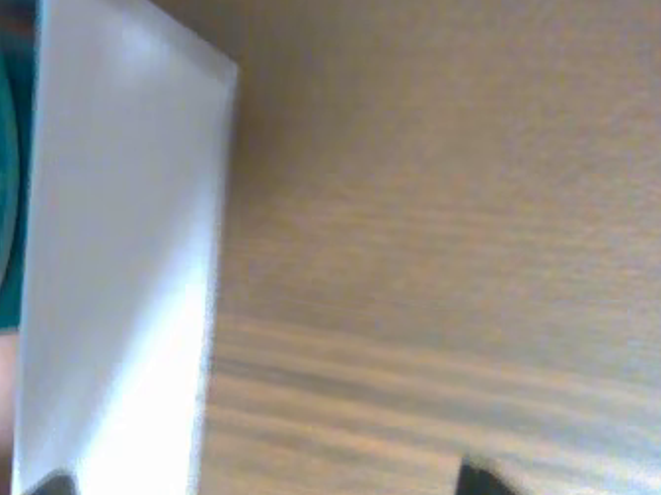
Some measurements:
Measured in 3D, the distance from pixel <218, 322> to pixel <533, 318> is 9.3 cm.
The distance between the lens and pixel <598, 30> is 18.1 cm.
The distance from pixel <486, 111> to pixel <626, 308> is 6.5 cm.
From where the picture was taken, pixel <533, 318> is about 18.4 cm away.
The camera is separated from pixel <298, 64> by 19.6 cm.
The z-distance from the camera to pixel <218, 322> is 20.1 cm.
